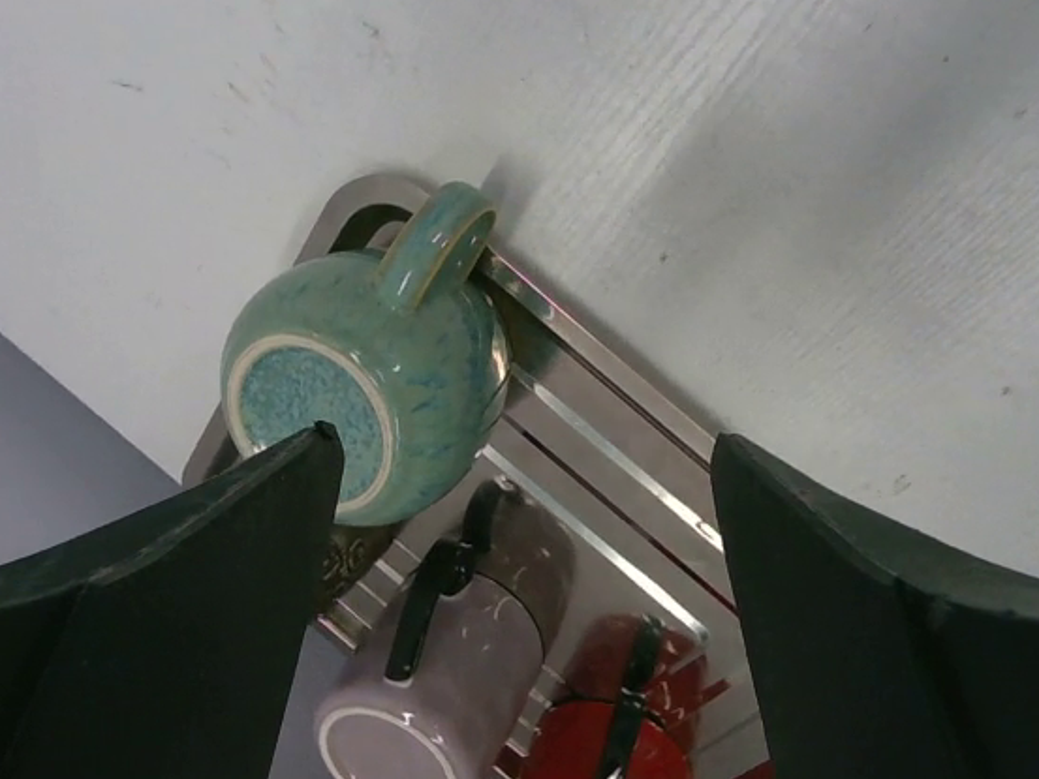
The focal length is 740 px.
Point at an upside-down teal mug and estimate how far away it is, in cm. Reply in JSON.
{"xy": [372, 383], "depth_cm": 24.7}
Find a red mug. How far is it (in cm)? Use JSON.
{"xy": [607, 740], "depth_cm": 34.4}
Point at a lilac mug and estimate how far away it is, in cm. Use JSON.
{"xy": [448, 674], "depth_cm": 32.1}
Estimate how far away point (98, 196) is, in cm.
36.7
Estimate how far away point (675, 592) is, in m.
0.344
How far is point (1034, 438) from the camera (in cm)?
26.7
